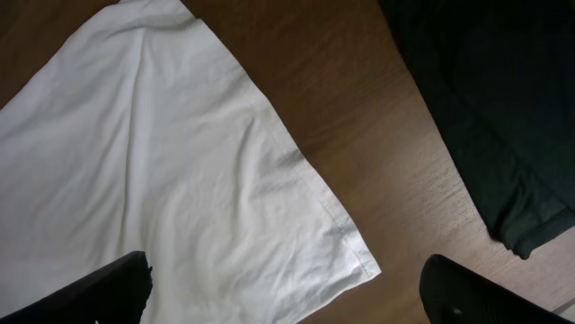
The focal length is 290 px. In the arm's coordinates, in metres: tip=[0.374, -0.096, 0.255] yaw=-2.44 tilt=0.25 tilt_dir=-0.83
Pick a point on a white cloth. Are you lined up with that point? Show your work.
White cloth: pixel (154, 166)
Where the gripper would land: (288, 151)
Gap right in the picture ≈ -0.164 m
Gap up in the picture ≈ -0.021 m
Picture right, in the arm's axes = (cos(yaw), sin(yaw)) = (cos(-2.44), sin(-2.44)) = (-0.764, -0.645)
Picture up, in the arm's axes = (-sin(yaw), cos(yaw)) = (0.645, -0.764)
Move = gap right * picture right + gap up * picture up = -0.164 * (-0.764, -0.645) + (-0.021) * (0.645, -0.764) = (0.112, 0.122) m
New position = tip + move = (0.374, -0.096) + (0.112, 0.122) = (0.486, 0.026) m
Distance to move = sqrt(0.112^2 + 0.122^2) = 0.166 m
Lined up (within 0.02 m)? 0.166 >= 0.02, so no
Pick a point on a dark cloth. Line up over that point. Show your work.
Dark cloth: pixel (488, 49)
Where the gripper would land: (288, 151)
Gap right in the picture ≈ 0.222 m
Gap up in the picture ≈ 0.119 m
Picture right, in the arm's axes = (cos(yaw), sin(yaw)) = (cos(-2.44), sin(-2.44)) = (-0.764, -0.645)
Picture up, in the arm's axes = (-sin(yaw), cos(yaw)) = (0.645, -0.764)
Move = gap right * picture right + gap up * picture up = 0.222 * (-0.764, -0.645) + 0.119 * (0.645, -0.764) = (-0.093, -0.234) m
New position = tip + move = (0.374, -0.096) + (-0.093, -0.234) = (0.281, -0.330) m
Distance to move = sqrt((-0.093)^2 + (-0.234)^2) = 0.252 m
Already lined up (within 0.02 m)? 0.252 >= 0.02, so no
